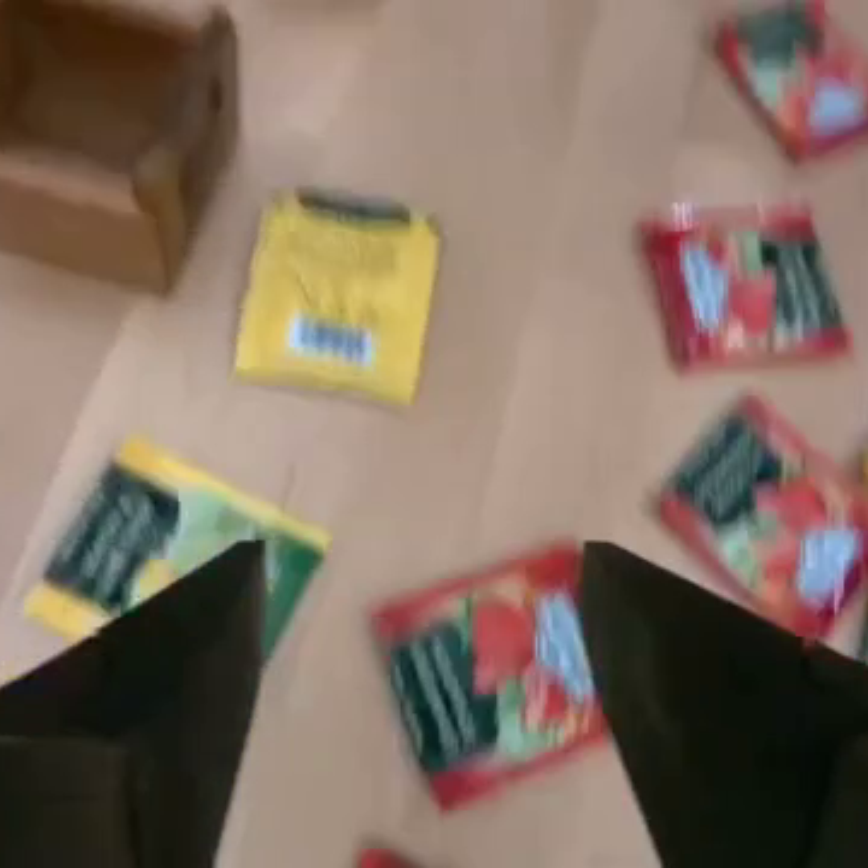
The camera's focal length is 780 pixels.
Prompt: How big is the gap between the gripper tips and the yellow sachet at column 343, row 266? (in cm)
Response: 19.6 cm.

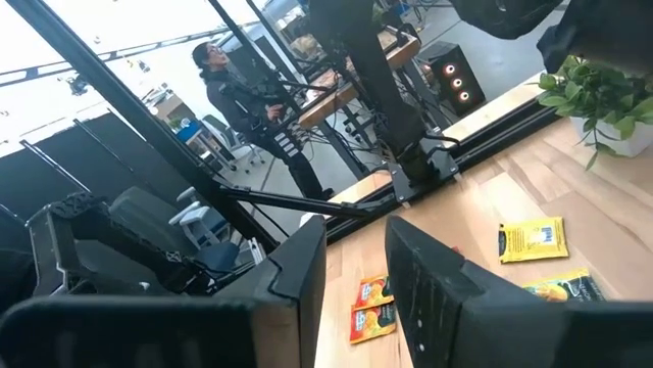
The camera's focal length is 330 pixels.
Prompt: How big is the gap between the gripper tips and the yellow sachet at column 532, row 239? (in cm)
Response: 40.0 cm.

